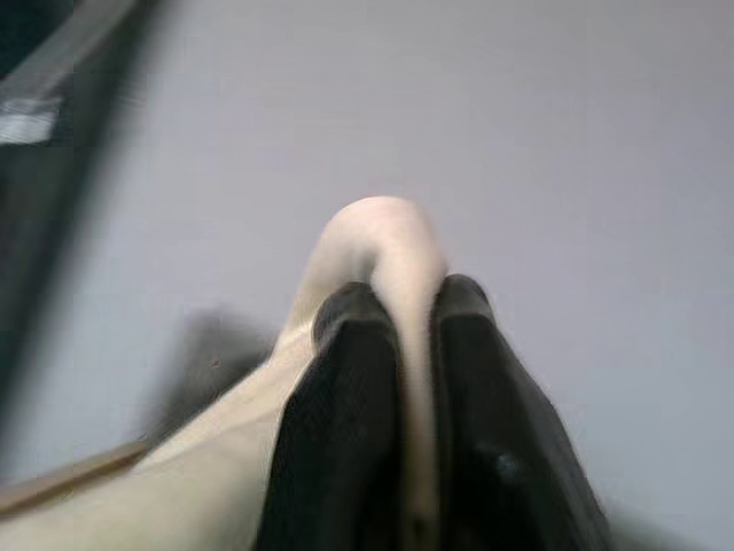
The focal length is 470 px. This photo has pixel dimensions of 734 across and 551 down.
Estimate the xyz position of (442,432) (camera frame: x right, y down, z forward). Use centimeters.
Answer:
(1.0, 2.1, 6.1)

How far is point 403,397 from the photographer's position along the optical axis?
65 millimetres

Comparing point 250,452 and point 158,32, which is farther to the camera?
point 158,32

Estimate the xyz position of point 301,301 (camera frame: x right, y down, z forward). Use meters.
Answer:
(-0.019, 0.009, 0.134)

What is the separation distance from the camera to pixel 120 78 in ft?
2.841

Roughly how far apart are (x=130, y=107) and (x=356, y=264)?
0.922 metres

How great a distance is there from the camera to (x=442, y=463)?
60 millimetres

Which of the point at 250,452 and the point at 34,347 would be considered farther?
the point at 34,347

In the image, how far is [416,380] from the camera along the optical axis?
0.067 metres

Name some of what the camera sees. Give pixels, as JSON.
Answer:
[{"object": "plain grey wall", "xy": [551, 138]}]

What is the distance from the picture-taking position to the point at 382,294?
0.257ft

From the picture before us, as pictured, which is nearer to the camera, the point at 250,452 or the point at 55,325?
the point at 250,452

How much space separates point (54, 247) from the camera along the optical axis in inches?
34.47

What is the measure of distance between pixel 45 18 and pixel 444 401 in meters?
1.185

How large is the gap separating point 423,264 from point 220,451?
0.046m

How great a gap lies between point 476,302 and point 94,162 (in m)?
0.966

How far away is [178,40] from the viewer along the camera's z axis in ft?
2.797

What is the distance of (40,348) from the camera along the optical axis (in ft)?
2.843
